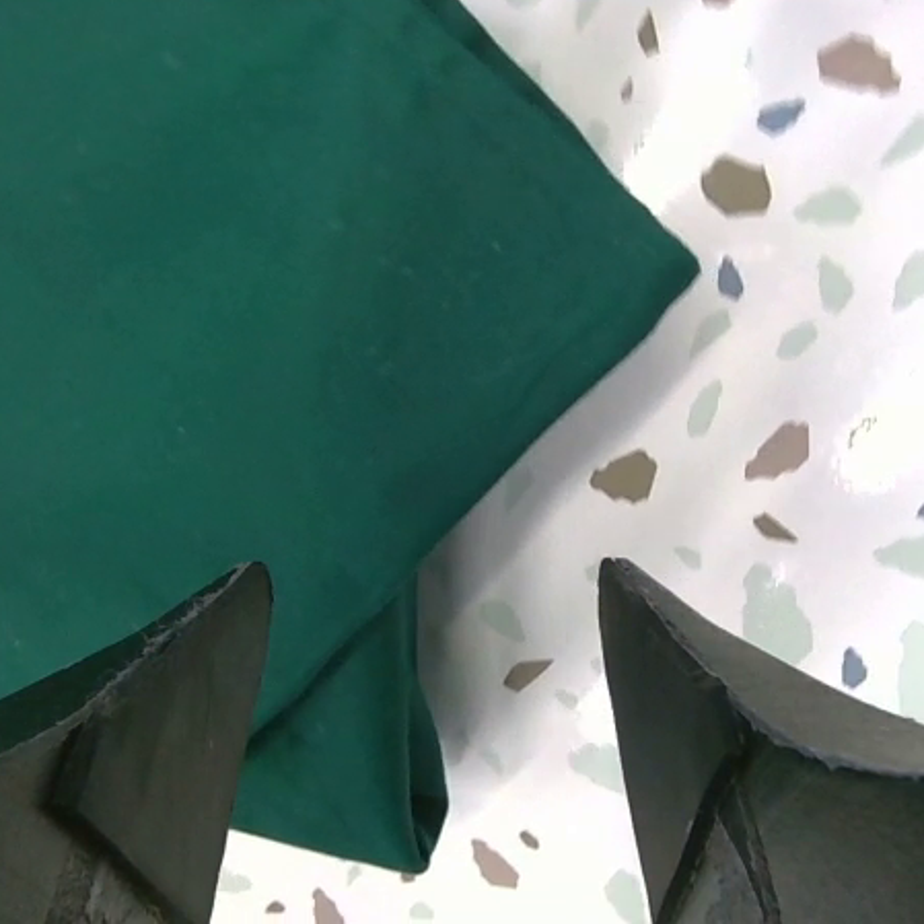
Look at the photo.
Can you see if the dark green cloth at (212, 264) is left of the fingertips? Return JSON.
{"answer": true}
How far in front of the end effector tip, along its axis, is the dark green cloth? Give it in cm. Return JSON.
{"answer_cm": 7.2}
